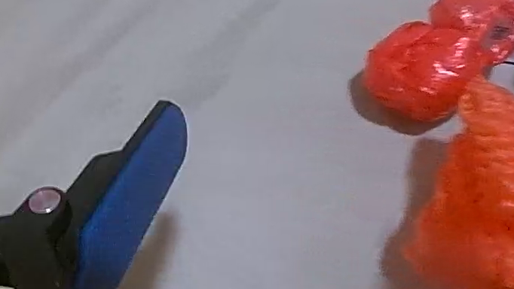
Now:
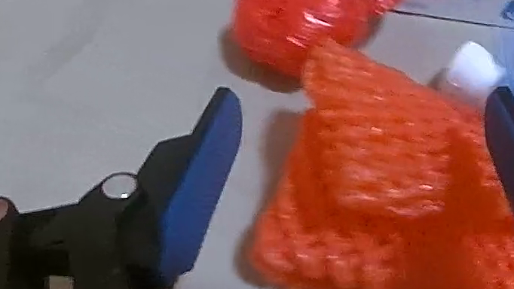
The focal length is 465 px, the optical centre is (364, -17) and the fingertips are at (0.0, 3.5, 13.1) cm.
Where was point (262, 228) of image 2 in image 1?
[415, 231]
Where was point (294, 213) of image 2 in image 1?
[446, 218]
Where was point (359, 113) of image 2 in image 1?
[506, 139]
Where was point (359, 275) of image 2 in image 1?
[499, 267]
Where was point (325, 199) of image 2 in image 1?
[476, 206]
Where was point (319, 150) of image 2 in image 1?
[474, 168]
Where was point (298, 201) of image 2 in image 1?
[449, 209]
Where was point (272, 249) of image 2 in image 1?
[423, 247]
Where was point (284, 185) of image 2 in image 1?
[437, 197]
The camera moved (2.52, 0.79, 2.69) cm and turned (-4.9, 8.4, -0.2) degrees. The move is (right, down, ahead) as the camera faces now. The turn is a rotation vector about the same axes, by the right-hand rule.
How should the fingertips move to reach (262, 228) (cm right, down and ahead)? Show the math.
Same point in image 1: (415, 231)
Lens distortion: too large to triangulate
Estimated depth ≈ 12.2 cm
Right of the camera ≈ -3.0 cm
Down from the camera ≈ 7.3 cm
Offset = (right, down, depth) − fingertips = (-3.0, 7.3, 12.2) − (0.0, 3.5, 13.1) = (-3.0, 3.8, -0.9) cm
Would closing now pinch that exact spot? no
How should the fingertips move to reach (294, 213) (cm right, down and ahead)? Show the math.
Same point in image 1: (446, 218)
Lens distortion: too large to triangulate
Estimated depth ≈ 12.3 cm
Right of the camera ≈ -2.1 cm
Down from the camera ≈ 6.7 cm
Offset = (right, down, depth) − fingertips = (-2.1, 6.7, 12.3) − (0.0, 3.5, 13.1) = (-2.1, 3.2, -0.8) cm
Would closing now pinch that exact spot? no
